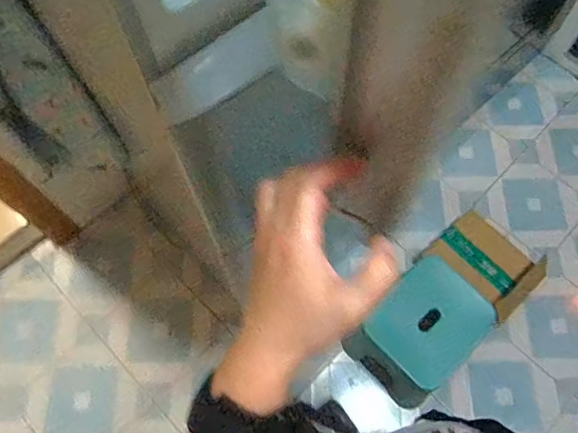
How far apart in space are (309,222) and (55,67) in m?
0.747

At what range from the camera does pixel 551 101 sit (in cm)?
162.4

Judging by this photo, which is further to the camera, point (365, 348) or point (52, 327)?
point (52, 327)

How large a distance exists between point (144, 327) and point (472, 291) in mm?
826

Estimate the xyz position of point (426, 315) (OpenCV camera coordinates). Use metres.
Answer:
(0.310, 0.225, 1.170)

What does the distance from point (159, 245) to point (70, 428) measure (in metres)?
0.491

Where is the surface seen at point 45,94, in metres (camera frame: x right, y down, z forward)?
(-0.424, -0.212, 0.913)

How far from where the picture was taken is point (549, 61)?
1.612 meters

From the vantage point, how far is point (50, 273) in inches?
57.26

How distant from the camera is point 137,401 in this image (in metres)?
1.321

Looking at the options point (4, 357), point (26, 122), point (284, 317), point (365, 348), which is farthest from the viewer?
point (4, 357)

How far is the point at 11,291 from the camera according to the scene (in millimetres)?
1454

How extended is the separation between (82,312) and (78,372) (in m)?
0.155

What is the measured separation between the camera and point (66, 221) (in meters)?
1.379

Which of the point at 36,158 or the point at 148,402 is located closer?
the point at 36,158

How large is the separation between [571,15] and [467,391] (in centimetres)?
110.4

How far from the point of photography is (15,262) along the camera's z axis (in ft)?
4.859

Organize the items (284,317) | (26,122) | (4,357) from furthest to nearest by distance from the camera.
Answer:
(4,357) > (26,122) > (284,317)

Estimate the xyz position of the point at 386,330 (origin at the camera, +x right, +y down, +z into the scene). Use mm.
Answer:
(219, 255, 1162)

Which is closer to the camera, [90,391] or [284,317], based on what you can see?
[284,317]

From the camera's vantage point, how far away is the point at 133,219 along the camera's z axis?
1435 millimetres

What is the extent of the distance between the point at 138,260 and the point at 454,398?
89.0 cm

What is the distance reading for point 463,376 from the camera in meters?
1.304
